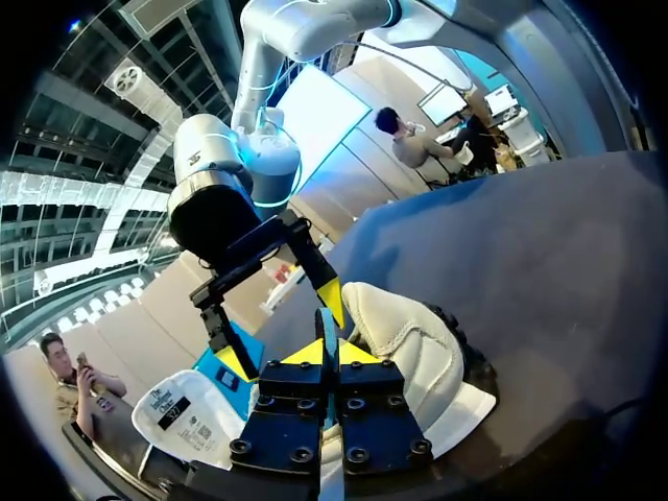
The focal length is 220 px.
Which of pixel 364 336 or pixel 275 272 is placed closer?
pixel 364 336

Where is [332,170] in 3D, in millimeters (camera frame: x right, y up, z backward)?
(1, 835, -2062)

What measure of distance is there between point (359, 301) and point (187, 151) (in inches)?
10.52

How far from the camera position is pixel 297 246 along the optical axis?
0.621 feet

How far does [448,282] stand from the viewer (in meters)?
0.23

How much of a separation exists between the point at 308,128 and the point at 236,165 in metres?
1.65

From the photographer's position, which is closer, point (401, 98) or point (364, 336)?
point (364, 336)

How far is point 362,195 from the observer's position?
2.12 m

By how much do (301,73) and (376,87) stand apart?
105.4 centimetres

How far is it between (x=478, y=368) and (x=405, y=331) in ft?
0.24

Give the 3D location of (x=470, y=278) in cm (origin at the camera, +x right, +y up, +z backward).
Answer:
(15.0, -2.5, -20.6)

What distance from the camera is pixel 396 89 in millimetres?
1920

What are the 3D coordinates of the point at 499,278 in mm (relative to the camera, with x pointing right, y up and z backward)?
(163, -22, -169)

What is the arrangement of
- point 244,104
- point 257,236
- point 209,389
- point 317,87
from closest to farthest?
point 209,389, point 257,236, point 244,104, point 317,87

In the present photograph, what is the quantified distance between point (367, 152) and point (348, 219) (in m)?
0.71

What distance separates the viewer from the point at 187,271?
231.5 centimetres

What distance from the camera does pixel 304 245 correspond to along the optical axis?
188mm

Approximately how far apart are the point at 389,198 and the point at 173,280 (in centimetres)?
262.4

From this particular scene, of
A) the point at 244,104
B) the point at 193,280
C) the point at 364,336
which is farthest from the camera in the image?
the point at 193,280

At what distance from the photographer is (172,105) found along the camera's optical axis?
2.53 meters

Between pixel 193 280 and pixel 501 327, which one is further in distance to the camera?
pixel 193 280

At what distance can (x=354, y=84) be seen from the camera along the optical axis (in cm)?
187.3

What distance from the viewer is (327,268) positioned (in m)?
0.17
